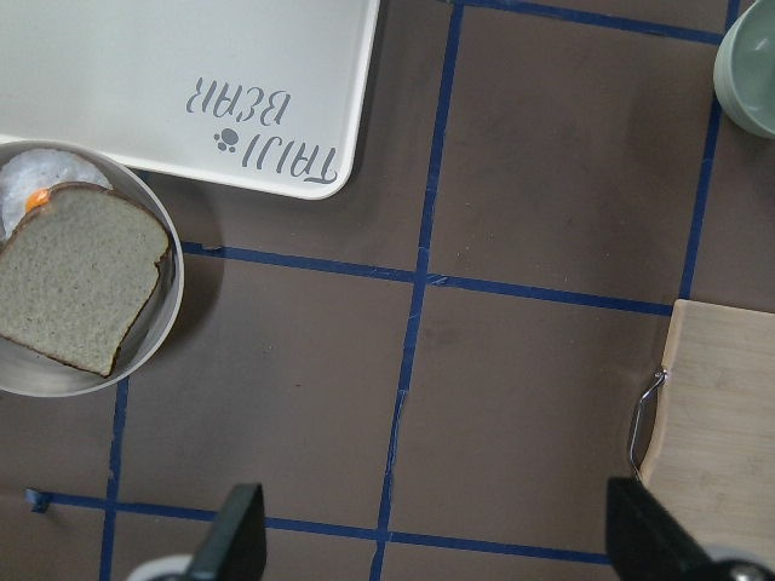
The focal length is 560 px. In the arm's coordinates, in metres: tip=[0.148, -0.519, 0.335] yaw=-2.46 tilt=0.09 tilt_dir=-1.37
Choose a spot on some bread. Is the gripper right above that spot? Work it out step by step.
Bread: pixel (79, 260)
Spot straight below the gripper: (390, 343)
Error right in the picture ≈ -0.227 m
Error up in the picture ≈ 0.077 m
Picture right, in the arm's axes = (cos(yaw), sin(yaw)) = (cos(-2.46), sin(-2.46)) = (-0.777, -0.630)
Picture up, in the arm's axes = (-sin(yaw), cos(yaw)) = (0.630, -0.777)
Move = error right · picture right + error up · picture up = -0.227 · (-0.777, -0.630) + 0.077 · (0.630, -0.777) = (0.225, 0.083) m
New position = tip + move = (0.148, -0.519) + (0.225, 0.083) = (0.373, -0.436) m
Length of the move = √(0.225² + 0.083²) = 0.240 m
Lined up (within 0.02 m)? 0.240 ≥ 0.02, so no
